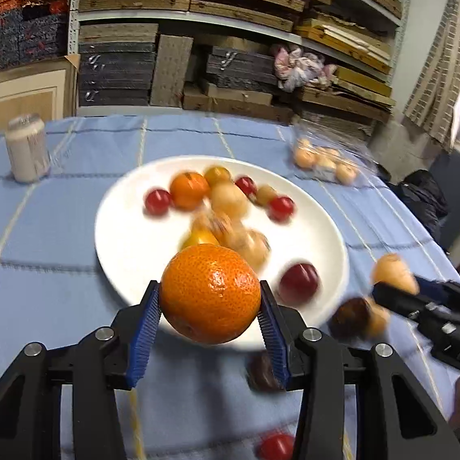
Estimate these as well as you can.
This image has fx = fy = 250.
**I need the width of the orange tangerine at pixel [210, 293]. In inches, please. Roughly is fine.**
The physical width of the orange tangerine at pixel [210, 293] comes out to 2 inches.

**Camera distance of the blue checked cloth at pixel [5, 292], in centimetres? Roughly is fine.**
In camera coordinates, the blue checked cloth at pixel [5, 292] has a depth of 17 centimetres.

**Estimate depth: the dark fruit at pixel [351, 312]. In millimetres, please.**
The range from the camera to the dark fruit at pixel [351, 312] is 193 millimetres.

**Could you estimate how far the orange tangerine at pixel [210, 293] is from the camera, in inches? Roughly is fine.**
The range from the camera to the orange tangerine at pixel [210, 293] is 4 inches.

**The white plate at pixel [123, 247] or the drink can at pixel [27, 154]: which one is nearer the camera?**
Of the white plate at pixel [123, 247] and the drink can at pixel [27, 154], the shallower in depth is the white plate.

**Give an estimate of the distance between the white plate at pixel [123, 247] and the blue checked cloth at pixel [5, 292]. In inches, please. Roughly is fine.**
A straight line from the white plate at pixel [123, 247] to the blue checked cloth at pixel [5, 292] would be 5 inches long.

